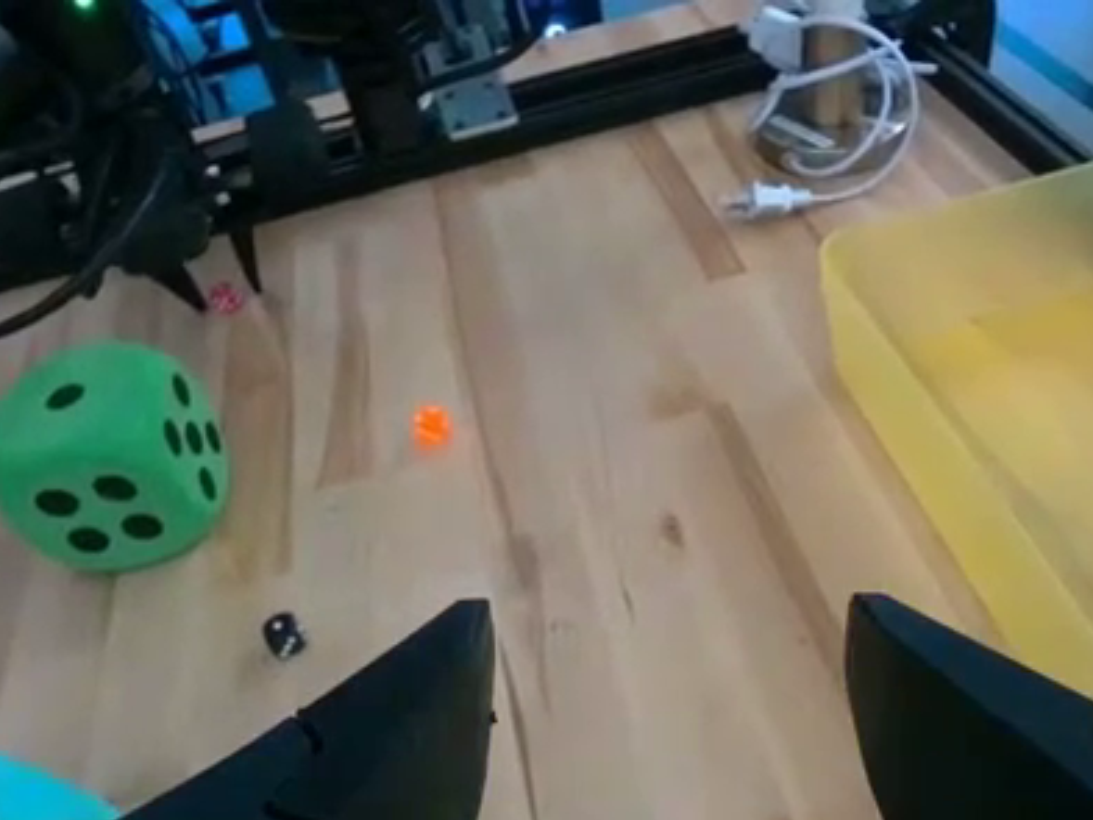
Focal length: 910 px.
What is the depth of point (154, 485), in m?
0.399
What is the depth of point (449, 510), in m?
0.428
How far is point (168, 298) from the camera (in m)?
0.591
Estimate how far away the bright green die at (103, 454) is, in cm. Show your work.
Real size ~ 10.5 cm
Edges: (77, 347), (132, 569)
Size in pixels = sqrt((132 - 77)**2 + (569 - 347)**2) = 229 px
Depth = focal length * real size / size in pixels = 910 * 10.5 / 229 = 41.7 cm
